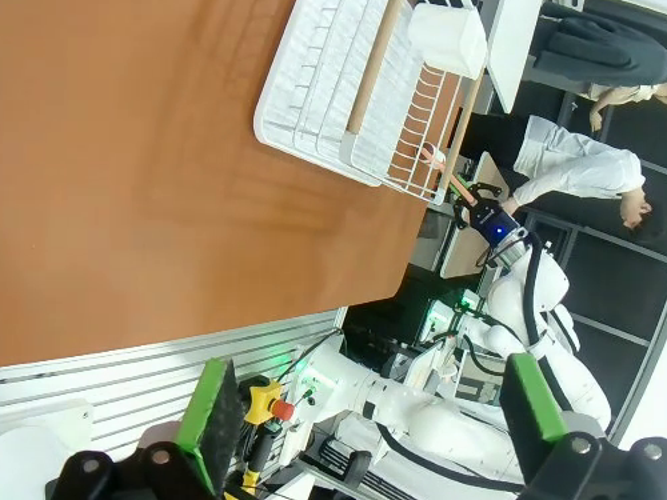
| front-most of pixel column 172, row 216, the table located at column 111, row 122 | The table located at column 111, row 122 |
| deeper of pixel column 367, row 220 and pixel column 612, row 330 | Pixel column 612, row 330 |
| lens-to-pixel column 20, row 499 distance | 40.5 cm |
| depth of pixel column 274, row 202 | 64.8 cm |
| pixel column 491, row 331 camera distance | 199.5 cm |
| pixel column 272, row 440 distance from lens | 99.3 cm |
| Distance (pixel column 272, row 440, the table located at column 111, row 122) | 81.0 cm |
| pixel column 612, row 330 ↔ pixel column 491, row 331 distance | 177.3 cm |
